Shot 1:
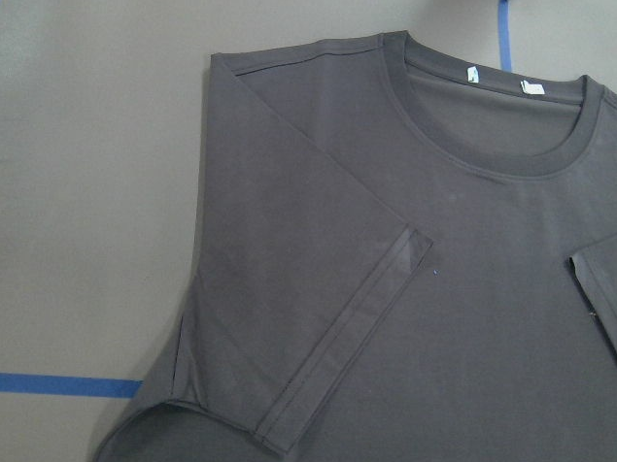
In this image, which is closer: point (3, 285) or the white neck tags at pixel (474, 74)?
point (3, 285)

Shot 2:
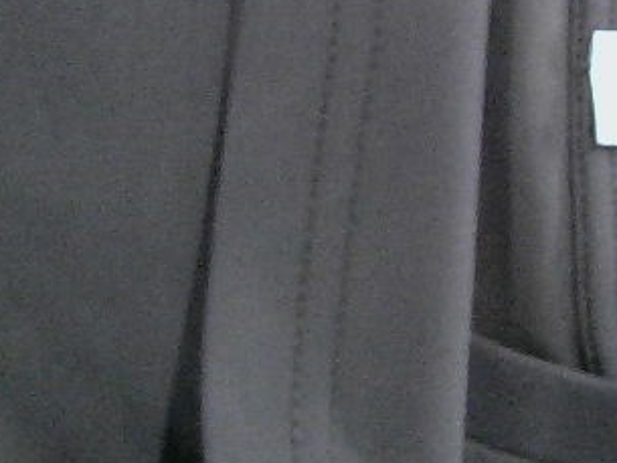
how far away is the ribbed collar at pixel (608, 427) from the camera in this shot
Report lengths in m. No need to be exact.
roughly 0.16 meters

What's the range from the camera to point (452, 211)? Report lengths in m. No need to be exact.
roughly 0.15 meters

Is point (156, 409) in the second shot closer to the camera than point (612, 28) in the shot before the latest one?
yes

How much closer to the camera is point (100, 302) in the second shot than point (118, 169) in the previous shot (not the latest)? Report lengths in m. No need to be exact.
0.15 meters

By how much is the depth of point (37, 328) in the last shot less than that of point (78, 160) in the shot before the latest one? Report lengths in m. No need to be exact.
0.15 meters

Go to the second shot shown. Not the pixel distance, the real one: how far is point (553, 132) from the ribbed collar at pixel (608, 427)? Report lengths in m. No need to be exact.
roughly 0.05 meters

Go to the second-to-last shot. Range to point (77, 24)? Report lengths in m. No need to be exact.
roughly 0.33 meters

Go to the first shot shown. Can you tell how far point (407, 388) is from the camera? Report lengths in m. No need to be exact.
roughly 0.29 meters

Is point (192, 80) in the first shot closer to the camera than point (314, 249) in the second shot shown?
no

